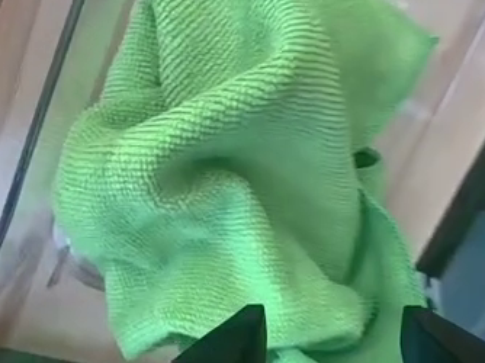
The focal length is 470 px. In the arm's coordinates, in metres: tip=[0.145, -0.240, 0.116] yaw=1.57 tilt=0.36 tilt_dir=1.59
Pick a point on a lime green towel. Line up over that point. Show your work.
Lime green towel: pixel (243, 188)
Going straight down, the gripper lands at: (273, 258)
Error right in the image: about -0.008 m
Error up in the image: about 0.023 m
Image right, in the arm's axes = (cos(yaw), sin(yaw)) = (cos(1.57), sin(1.57)) = (0.001, 1.000)
Image up, in the arm's axes = (-sin(yaw), cos(yaw)) = (-1.000, 0.001)
Move = error right * image right + error up * image up = -0.008 * (0.001, 1.000) + 0.023 * (-1.000, 0.001) = (-0.023, -0.008) m
New position = tip + move = (0.145, -0.240) + (-0.023, -0.008) = (0.122, -0.248) m
Length of the move = sqrt((-0.023)^2 + (-0.008)^2) = 0.024 m
Lined up already (within 0.02 m)? 0.024 >= 0.02, so no
